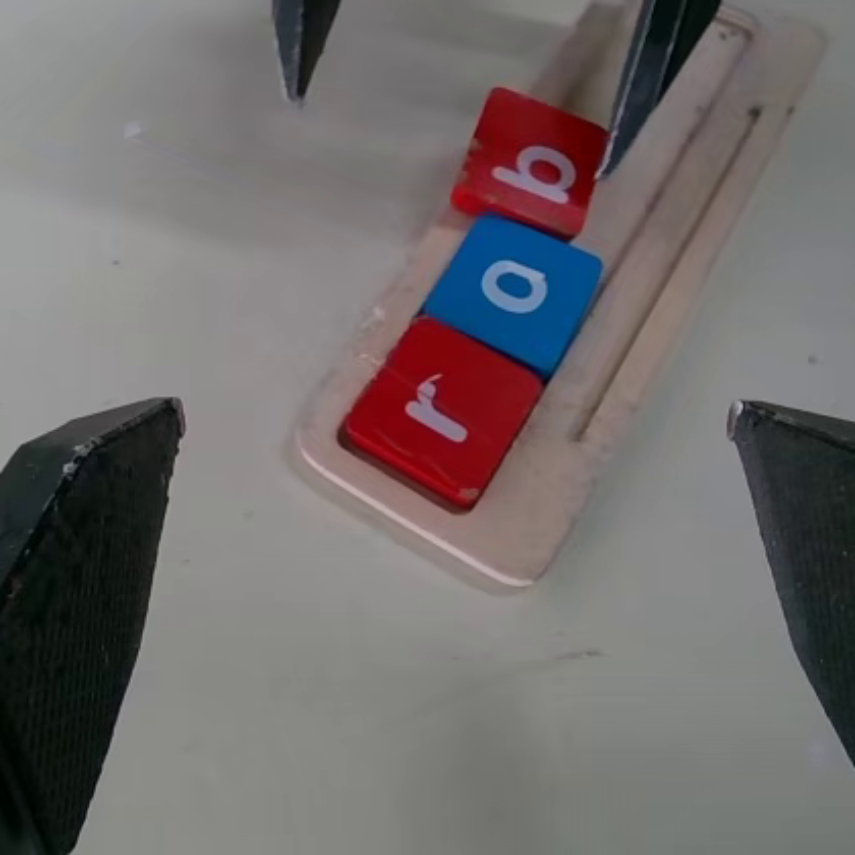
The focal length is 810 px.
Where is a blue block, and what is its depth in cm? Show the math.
Pixel: (518, 290)
Edge pixels: (456, 255), (581, 323)
Span in pixels = √((581 − 456)² + (323 − 255)²) = 142 px
True span ≈ 3.1 cm
Distance = focal length × true span ÷ span in pixels = 810 × 3.1 ÷ 142 = 17.7 cm
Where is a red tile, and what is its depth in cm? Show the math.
Pixel: (440, 416)
Edge pixels: (404, 474), (479, 344)
Span in pixels = √((479 − 404)² + (474 − 344)²) = 150 px
True span ≈ 3.2 cm
Distance = focal length × true span ÷ span in pixels = 810 × 3.2 ÷ 150 = 17.3 cm
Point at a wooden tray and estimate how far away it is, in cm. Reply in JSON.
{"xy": [666, 208], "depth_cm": 19.3}
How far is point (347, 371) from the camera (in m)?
0.173
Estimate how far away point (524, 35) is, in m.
0.218
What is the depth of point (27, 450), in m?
0.077
